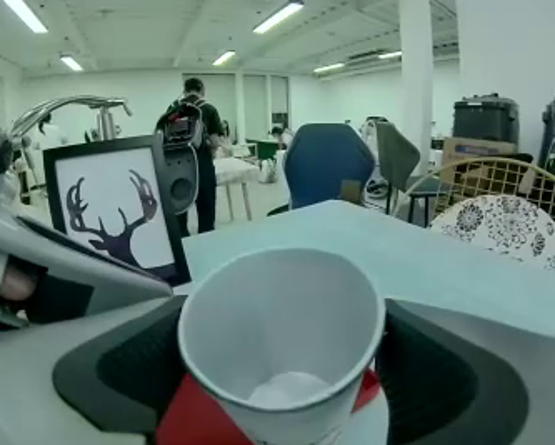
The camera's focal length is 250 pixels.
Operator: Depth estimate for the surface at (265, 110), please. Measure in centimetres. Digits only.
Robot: 488.2
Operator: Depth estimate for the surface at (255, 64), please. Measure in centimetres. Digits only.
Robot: 447.0
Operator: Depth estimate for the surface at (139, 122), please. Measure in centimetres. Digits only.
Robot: 475.2
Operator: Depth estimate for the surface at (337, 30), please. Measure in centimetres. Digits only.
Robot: 358.8
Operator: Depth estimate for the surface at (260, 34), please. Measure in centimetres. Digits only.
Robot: 375.7
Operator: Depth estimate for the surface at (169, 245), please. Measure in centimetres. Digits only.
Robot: 31.3
